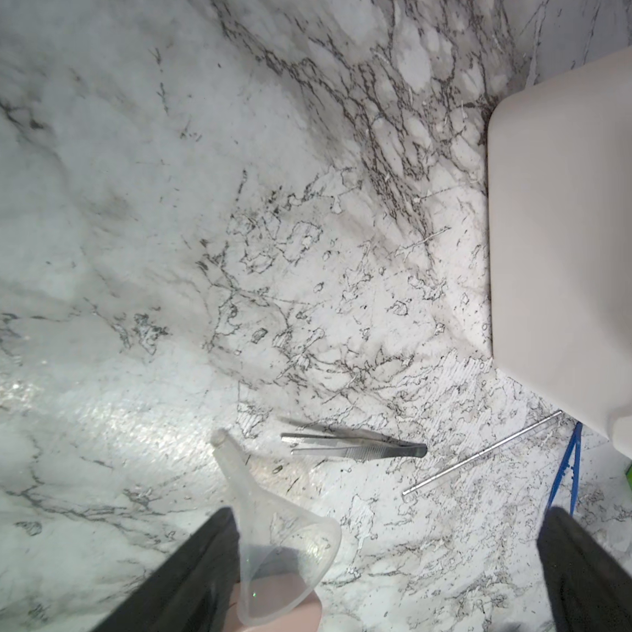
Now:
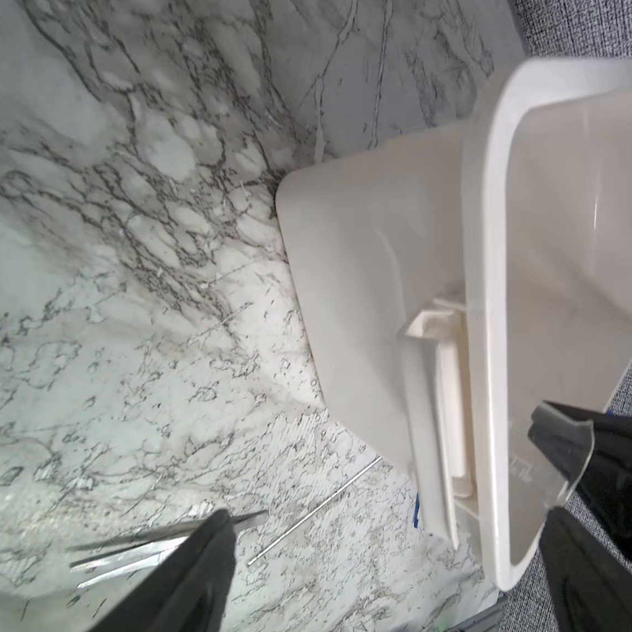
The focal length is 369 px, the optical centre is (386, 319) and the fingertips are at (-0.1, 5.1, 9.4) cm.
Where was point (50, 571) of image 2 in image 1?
[268, 434]
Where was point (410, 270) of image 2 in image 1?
out of view
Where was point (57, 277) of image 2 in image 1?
[317, 163]
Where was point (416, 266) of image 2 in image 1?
out of view
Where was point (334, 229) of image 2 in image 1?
[577, 135]
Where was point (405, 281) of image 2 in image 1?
out of view
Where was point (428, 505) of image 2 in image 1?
out of view
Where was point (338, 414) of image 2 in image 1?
[506, 362]
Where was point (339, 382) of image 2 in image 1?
[517, 326]
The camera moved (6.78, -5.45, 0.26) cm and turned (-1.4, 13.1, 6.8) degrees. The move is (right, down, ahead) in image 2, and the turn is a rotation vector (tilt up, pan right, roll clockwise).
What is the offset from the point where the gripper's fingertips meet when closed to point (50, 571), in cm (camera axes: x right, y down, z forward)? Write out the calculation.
Same point in image 1: (268, 434)
Lens distortion: small
With the camera's turn undone = (268, 434) rotated by (1.4, -13.1, -6.8) degrees = (184, 455)
Shift in x = 184 - 50 = 134 px
Pixels from centre = 184 - 386 = -202 px
Depth = (focal length * move right - pixels from centre * move ahead) / shift = (369 * 6.78 - (-202) * 0.26) / 134 = (2501.82 - (-52.52)) / 134 = 2554.34 / 134 = 19.1 cm
Right of the camera ≈ -17.5 cm
Down from the camera ≈ 12.2 cm
Offset = (right, down, depth) - fingertips = (-17.5, 12.2, 19.1) - (-0.1, 5.1, 9.4) = (-17.4, 7.1, 9.7) cm
If I closed now, would that point be between the fingertips? no
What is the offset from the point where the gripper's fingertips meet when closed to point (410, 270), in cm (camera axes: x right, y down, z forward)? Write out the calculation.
Same point in image 1: out of view, so can't triangulate
Depth ≈ 16.1 cm
Right of the camera = (x - centre x) * depth / focal length = (410 - 386) * 16.1 / 369 = 1.0 cm
Down from the camera = (y - centre y) * depth / focal length = (270 - 319) * 16.1 / 369 = -2.1 cm
Offset = (right, down, depth) - fingertips = (1.0, -2.1, 16.1) - (-0.1, 5.1, 9.4) = (1.1, -7.2, 6.7) cm
If I closed now, would that point be between the fingertips? no
